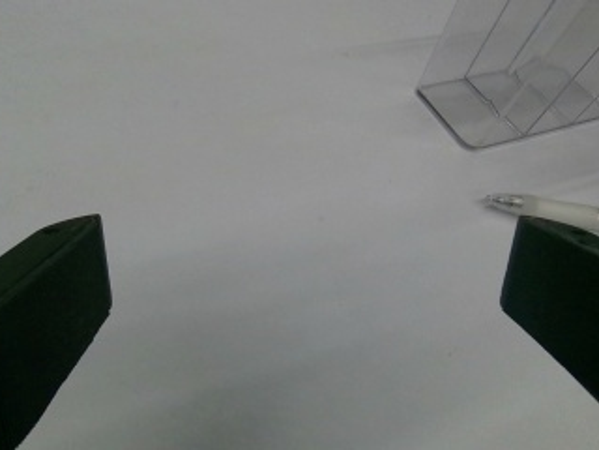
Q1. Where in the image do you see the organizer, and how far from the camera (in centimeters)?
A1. (528, 85), 21.2cm

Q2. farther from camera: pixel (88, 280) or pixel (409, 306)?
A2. pixel (409, 306)

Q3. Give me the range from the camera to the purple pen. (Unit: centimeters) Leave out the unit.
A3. not in view

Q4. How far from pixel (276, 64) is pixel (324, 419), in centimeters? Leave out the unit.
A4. 20.7

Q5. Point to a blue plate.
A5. can't see any blue plate

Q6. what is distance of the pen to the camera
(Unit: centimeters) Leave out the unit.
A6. 21.4

